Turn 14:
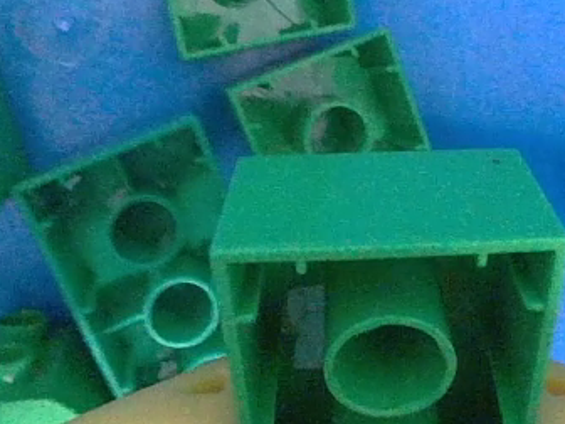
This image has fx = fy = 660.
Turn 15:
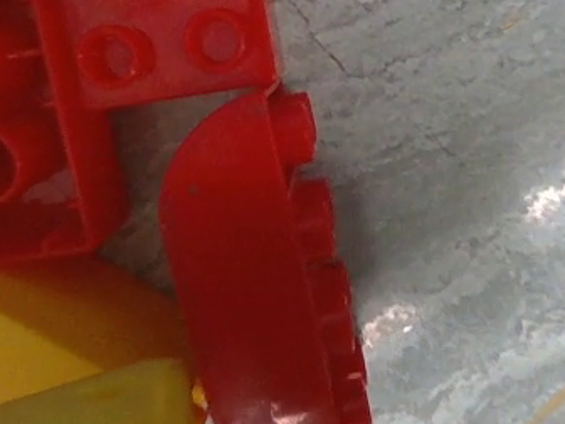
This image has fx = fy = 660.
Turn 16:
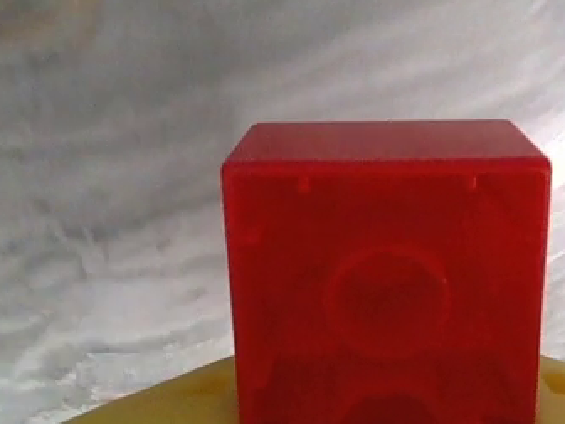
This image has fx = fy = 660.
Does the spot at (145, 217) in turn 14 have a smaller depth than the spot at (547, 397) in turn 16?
No.
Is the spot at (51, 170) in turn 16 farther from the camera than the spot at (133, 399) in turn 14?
Yes.
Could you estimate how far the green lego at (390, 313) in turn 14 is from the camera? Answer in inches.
2.7 inches.
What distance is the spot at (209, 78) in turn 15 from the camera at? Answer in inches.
4.1 inches.
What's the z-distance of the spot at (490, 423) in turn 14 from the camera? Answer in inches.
3.3 inches.
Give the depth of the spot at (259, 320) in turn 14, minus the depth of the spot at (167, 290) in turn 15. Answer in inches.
-2.4 inches.
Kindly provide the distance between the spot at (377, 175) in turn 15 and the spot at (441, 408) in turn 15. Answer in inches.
2.0 inches.
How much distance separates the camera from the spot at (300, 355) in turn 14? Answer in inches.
3.4 inches.
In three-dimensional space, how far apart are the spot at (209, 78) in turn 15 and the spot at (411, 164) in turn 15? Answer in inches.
1.7 inches.
